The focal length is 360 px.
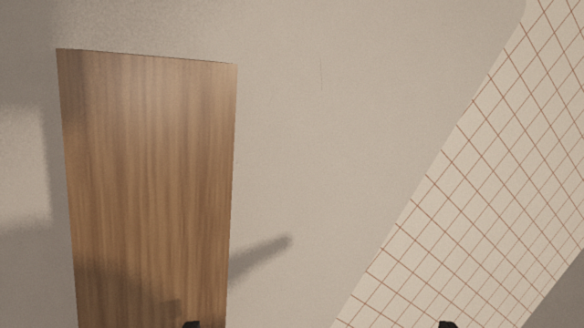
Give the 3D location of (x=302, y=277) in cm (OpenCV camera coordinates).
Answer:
(0.5, 5.9, 18.5)

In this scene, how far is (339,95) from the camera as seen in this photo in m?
0.163

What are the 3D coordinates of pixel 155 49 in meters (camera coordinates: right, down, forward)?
(-0.050, -0.042, 0.131)

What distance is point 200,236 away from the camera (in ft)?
0.376

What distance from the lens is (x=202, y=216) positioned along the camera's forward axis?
0.113 meters

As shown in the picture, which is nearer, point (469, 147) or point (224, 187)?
point (224, 187)

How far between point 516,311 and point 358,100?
0.219 meters

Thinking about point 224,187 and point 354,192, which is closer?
point 224,187

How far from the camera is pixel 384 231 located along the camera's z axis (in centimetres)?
19.7

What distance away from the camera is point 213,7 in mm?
134

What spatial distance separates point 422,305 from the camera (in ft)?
0.741

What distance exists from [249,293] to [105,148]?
0.354ft

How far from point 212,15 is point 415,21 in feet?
0.308

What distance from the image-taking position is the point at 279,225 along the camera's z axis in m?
0.171

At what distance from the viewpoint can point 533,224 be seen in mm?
245

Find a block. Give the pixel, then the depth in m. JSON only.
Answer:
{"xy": [148, 186], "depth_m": 0.104}

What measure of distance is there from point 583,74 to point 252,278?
23.2 centimetres
